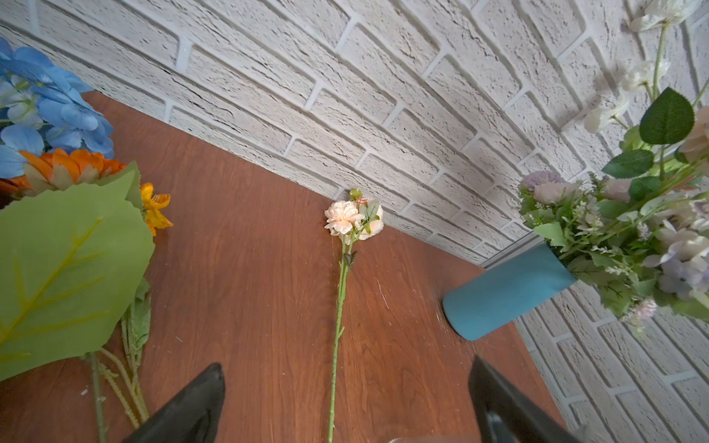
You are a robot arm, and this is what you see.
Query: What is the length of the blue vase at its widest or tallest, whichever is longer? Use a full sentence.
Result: A ruler laid along the blue vase would read about 211 mm.
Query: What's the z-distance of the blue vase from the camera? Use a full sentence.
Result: The distance from the camera to the blue vase is 434 mm.
